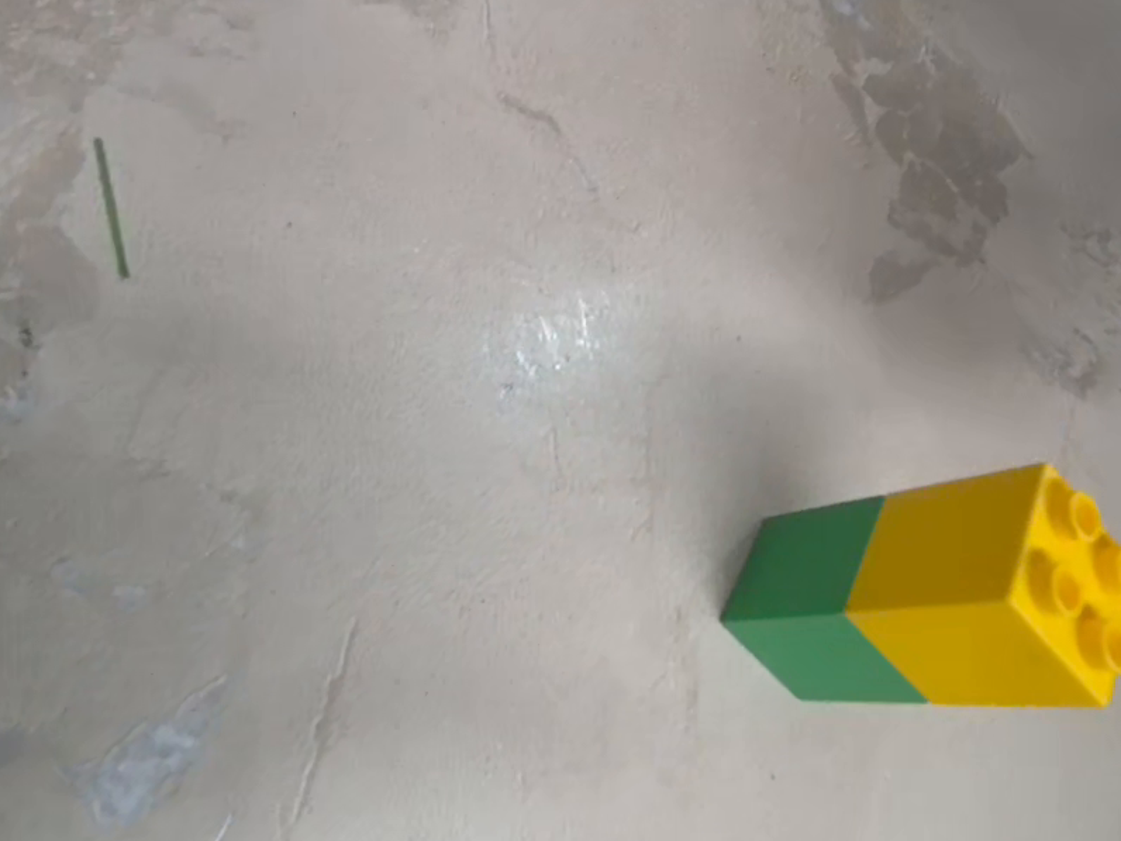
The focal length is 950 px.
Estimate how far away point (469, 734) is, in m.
0.193
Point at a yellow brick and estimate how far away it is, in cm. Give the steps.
Pixel: (1000, 586)
Edges: (997, 474), (997, 706)
Size in the image = 706 - 474 = 232 px
Real size ~ 4.4 cm
Depth = focal length * real size / size in the image = 950 * 4.4 / 232 = 18.0 cm
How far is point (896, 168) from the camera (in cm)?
30.7
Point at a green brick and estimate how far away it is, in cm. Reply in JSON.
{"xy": [793, 586], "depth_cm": 21.7}
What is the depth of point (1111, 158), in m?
0.380
